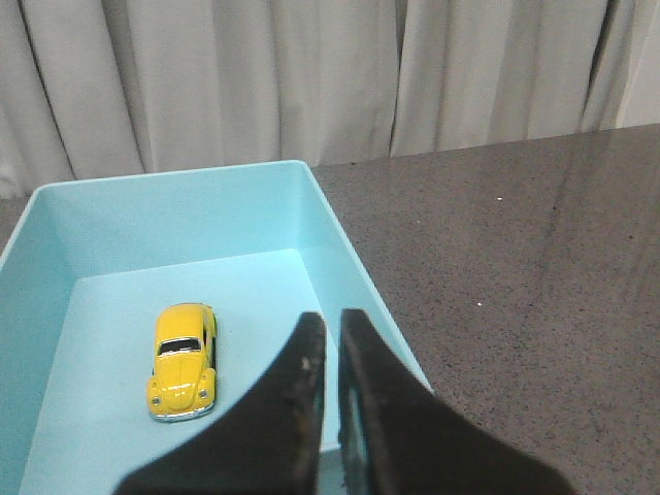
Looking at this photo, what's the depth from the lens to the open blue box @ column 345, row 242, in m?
0.372 m
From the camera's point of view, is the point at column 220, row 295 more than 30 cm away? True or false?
true
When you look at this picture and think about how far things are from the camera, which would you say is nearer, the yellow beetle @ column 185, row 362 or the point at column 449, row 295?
the yellow beetle @ column 185, row 362
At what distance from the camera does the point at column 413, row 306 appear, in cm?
47.0 cm
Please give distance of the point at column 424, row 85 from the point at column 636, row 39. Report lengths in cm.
38.2 cm
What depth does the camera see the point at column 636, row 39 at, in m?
0.812 m
